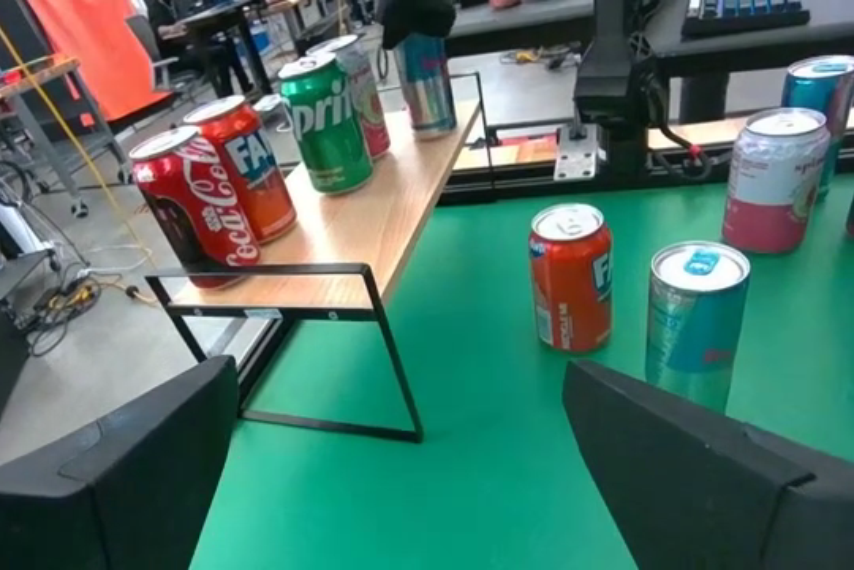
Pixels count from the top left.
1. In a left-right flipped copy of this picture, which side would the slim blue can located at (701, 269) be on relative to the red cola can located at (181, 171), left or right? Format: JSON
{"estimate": "left"}
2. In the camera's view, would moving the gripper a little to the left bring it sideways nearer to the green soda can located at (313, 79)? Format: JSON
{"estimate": "yes"}
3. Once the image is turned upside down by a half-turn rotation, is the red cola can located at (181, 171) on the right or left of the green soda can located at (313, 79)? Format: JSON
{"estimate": "right"}
